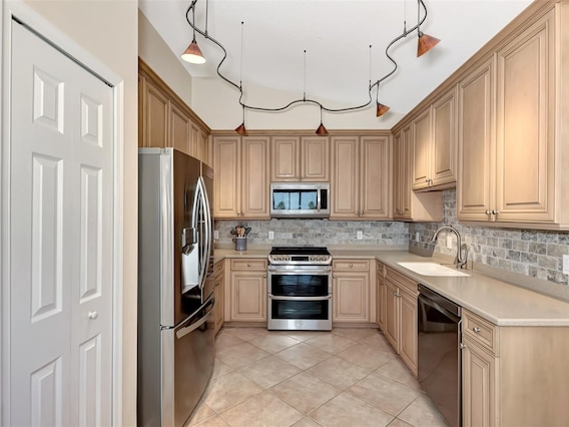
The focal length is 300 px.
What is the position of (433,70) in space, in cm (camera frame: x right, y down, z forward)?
(128, -123, 257)

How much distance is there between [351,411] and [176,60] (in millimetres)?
3808

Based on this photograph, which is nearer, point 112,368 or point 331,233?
point 112,368

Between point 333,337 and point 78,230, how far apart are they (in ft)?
9.43

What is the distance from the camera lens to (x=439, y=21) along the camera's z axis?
76.4 inches

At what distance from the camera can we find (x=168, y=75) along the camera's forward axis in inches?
128

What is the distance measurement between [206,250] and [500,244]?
2216 millimetres

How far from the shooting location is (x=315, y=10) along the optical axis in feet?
7.13

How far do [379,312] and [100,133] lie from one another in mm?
3228

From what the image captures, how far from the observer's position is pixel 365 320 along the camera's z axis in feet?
11.8

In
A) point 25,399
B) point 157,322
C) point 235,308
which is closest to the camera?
point 25,399

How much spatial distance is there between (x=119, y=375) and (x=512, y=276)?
8.39 ft

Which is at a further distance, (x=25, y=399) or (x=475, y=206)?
(x=475, y=206)

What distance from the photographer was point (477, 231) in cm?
256

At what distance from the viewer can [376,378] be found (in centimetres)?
256

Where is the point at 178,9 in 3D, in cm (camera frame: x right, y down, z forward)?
(-87, -168, 250)

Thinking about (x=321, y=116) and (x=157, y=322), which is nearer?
(x=157, y=322)

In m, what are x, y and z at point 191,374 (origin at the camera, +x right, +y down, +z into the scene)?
(-0.62, 1.09, 2.05)

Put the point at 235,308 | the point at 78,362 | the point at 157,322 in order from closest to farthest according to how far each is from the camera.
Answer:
the point at 78,362 < the point at 157,322 < the point at 235,308

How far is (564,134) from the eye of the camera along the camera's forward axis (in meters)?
1.41

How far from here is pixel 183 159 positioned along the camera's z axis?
6.36 feet

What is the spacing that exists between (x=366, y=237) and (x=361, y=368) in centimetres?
183

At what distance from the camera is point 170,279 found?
181 centimetres
